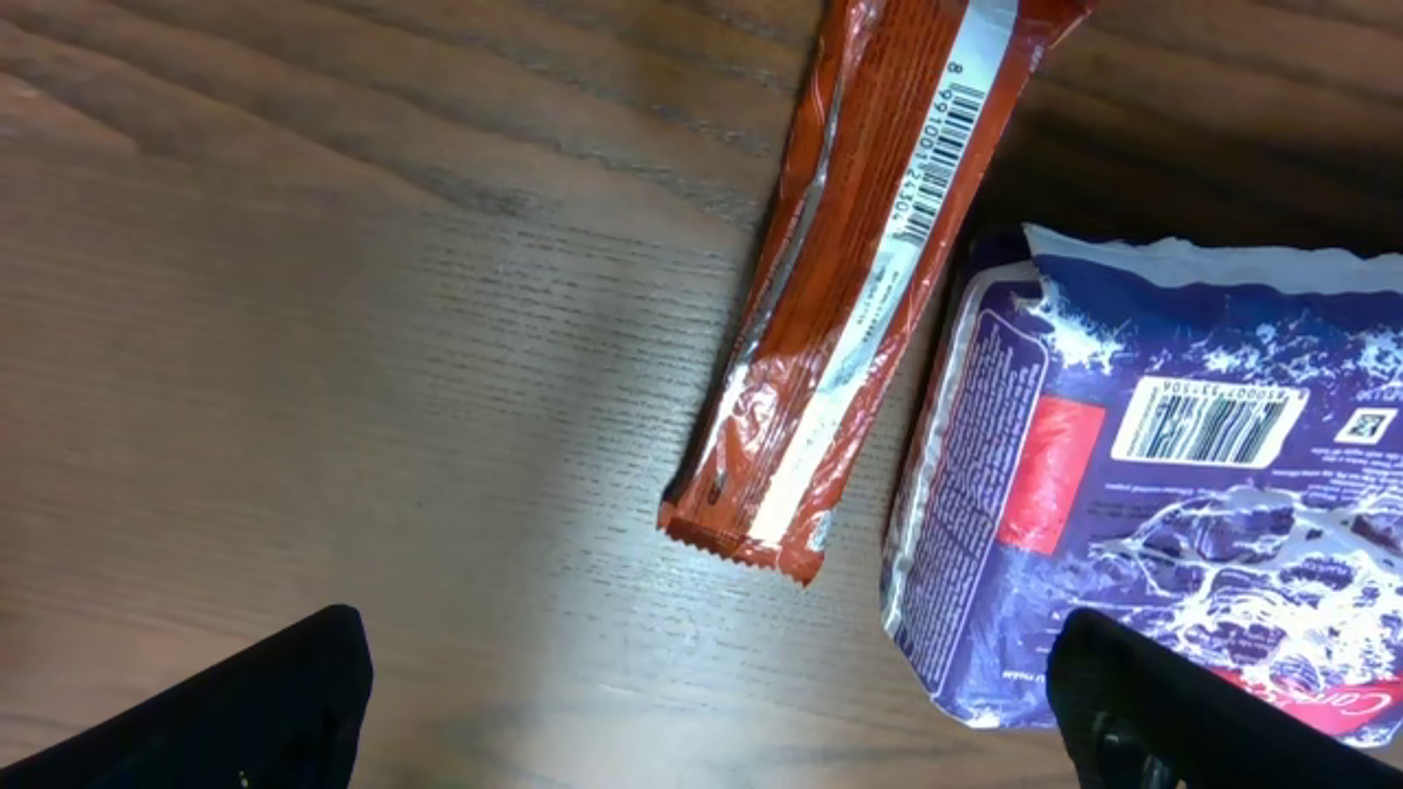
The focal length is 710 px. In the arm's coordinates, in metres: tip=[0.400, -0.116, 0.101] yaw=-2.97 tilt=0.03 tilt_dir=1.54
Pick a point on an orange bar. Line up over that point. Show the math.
Orange bar: pixel (864, 286)
Where the gripper would land: (706, 327)
Error right in the picture ~ 0.034 m
Error up in the picture ~ 0.024 m
Picture right, in the arm's axes = (cos(yaw), sin(yaw)) = (cos(-2.97), sin(-2.97)) = (-0.985, -0.171)
Picture up, in the arm's axes = (-sin(yaw), cos(yaw)) = (0.171, -0.985)
Move = error right * picture right + error up * picture up = 0.034 * (-0.985, -0.171) + 0.024 * (0.171, -0.985) = (-0.029, -0.029) m
New position = tip + move = (0.400, -0.116) + (-0.029, -0.029) = (0.371, -0.145) m
Length of the move = sqrt((-0.029)**2 + (-0.029)**2) = 0.041 m
Lined up before the move (within 0.02 m)? 0.041 >= 0.02, so no
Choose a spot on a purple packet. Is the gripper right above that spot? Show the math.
Purple packet: pixel (1160, 527)
Where the gripper would land: (706, 327)
Error right in the picture ~ 0.096 m
Error up in the picture ~ -0.018 m
Picture right, in the arm's axes = (cos(yaw), sin(yaw)) = (cos(-2.97), sin(-2.97)) = (-0.985, -0.171)
Picture up, in the arm's axes = (-sin(yaw), cos(yaw)) = (0.171, -0.985)
Move = error right * picture right + error up * picture up = 0.096 * (-0.985, -0.171) + (-0.018) * (0.171, -0.985) = (-0.098, 0.001) m
New position = tip + move = (0.400, -0.116) + (-0.098, 0.001) = (0.302, -0.115) m
Length of the move = sqrt((-0.098)**2 + 0.001**2) = 0.098 m
Lined up (within 0.02 m)? 0.098 >= 0.02, so no
